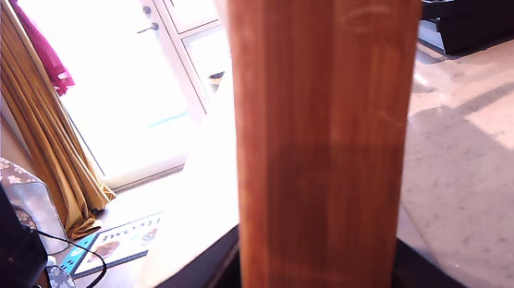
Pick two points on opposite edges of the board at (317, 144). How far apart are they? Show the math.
True size ≈ 3.6 cm
Edges: (237, 144), (404, 144)
Apparent size = 404 - 237 = 167 px
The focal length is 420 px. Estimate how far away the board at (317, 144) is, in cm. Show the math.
Depth = focal length × true size / apparent size = 420 × 3.6 / 167 = 9.1 cm
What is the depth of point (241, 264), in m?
0.104
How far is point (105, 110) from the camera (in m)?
2.785
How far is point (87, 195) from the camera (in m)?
2.672
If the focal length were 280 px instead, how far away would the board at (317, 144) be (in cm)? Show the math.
Depth = focal length × true size / apparent size = 280 × 3.6 / 167 = 6.0 cm
